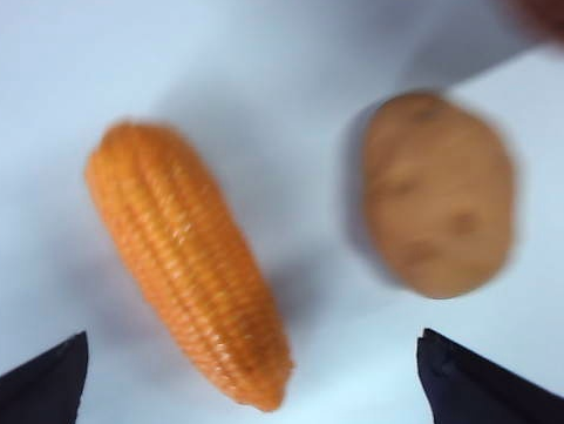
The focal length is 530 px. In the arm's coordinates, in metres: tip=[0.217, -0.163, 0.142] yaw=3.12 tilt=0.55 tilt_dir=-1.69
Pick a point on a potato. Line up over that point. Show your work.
Potato: pixel (439, 169)
Going straight down, the gripper lands at: (242, 348)
Error right in the picture ≈ 0.081 m
Error up in the picture ≈ 0.072 m
Picture right, in the arm's axes = (cos(yaw), sin(yaw)) = (cos(3.12), sin(3.12)) = (-1.000, 0.022)
Picture up, in the arm's axes = (-sin(yaw), cos(yaw)) = (-0.022, -1.000)
Move = error right × picture right + error up × picture up = 0.081 × (-1.000, 0.022) + 0.072 × (-0.022, -1.000) = (-0.083, -0.070) m
Goal = tip + move = (0.217, -0.163) + (-0.083, -0.070) = (0.134, -0.233) m
Distance to move = √((-0.083)² + (-0.070)²) = 0.109 m
Lined up already (within 0.02 m)? 0.109 ≥ 0.02, so no
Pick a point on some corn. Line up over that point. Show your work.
Corn: pixel (160, 202)
Going straight down, the gripper lands at: (242, 348)
Error right in the picture ≈ -0.032 m
Error up in the picture ≈ 0.056 m
Picture right, in the arm's axes = (cos(yaw), sin(yaw)) = (cos(3.12), sin(3.12)) = (-1.000, 0.022)
Picture up, in the arm's axes = (-sin(yaw), cos(yaw)) = (-0.022, -1.000)
Move = error right × picture right + error up × picture up = -0.032 × (-1.000, 0.022) + 0.056 × (-0.022, -1.000) = (0.031, -0.057) m
Goal = tip + move = (0.217, -0.163) + (0.031, -0.057) = (0.248, -0.220) m
Distance to move = √(0.031² + (-0.057)²) = 0.065 m
Lined up already (within 0.02 m)? 0.065 ≥ 0.02, so no
